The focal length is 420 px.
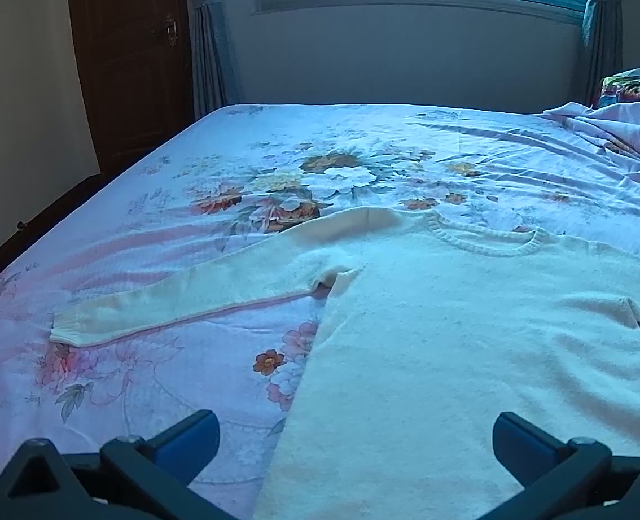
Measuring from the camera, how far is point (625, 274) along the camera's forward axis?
462mm

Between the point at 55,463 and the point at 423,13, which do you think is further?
the point at 423,13

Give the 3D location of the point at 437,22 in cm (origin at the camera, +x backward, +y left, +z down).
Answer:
(-172.2, -52.3, -115.2)

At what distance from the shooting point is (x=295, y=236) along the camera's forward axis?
0.60 metres

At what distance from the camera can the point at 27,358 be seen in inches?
17.10

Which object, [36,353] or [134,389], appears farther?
[36,353]

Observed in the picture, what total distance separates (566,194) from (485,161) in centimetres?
20.0

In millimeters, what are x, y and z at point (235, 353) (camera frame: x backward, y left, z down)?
(-413, 87, 92)

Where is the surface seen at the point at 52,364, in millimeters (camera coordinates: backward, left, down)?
(-424, 329, 113)

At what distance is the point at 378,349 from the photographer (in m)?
0.39

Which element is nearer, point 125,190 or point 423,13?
point 125,190

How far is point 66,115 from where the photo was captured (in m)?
2.22

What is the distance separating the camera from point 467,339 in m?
0.39

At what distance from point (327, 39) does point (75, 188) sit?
178.1 centimetres

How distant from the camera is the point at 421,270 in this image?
1.631 feet

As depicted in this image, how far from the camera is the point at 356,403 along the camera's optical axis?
1.118 ft

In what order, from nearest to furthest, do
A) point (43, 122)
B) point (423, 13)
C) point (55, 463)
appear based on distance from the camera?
point (55, 463) → point (423, 13) → point (43, 122)

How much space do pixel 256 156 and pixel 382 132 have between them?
1.085 feet

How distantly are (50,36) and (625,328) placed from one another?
2953 mm

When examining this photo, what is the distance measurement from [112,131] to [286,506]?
8.779ft

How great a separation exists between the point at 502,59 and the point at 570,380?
1.87 metres

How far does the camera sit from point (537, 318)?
410 millimetres

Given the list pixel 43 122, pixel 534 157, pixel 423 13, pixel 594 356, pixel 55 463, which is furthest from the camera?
pixel 43 122
